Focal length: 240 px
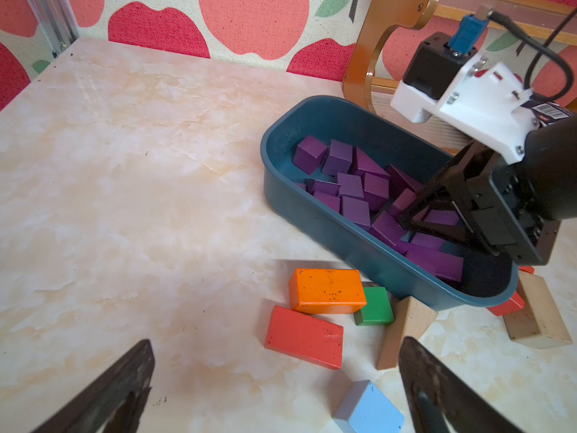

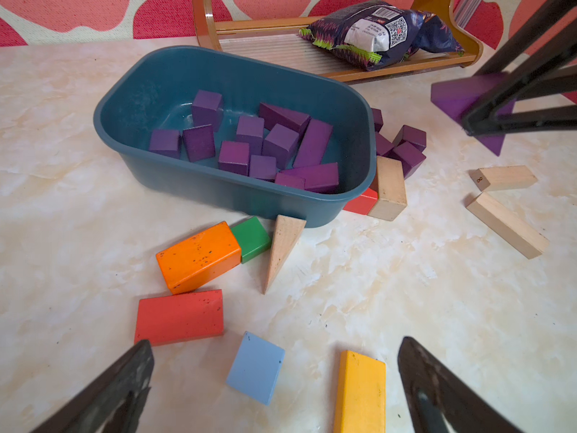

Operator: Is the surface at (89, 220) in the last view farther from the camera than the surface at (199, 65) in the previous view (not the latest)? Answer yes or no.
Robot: no
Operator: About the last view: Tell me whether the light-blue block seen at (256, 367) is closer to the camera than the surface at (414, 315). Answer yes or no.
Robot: yes
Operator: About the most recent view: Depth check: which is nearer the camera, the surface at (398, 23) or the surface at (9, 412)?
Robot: surface at (9, 412)
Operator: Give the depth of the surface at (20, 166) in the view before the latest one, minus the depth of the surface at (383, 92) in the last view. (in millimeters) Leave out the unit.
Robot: -169
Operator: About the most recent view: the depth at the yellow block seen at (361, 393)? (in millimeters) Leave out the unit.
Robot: 170
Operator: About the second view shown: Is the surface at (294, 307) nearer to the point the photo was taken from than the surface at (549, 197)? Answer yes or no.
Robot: yes
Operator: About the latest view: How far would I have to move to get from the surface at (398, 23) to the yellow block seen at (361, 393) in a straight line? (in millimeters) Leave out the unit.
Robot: 426
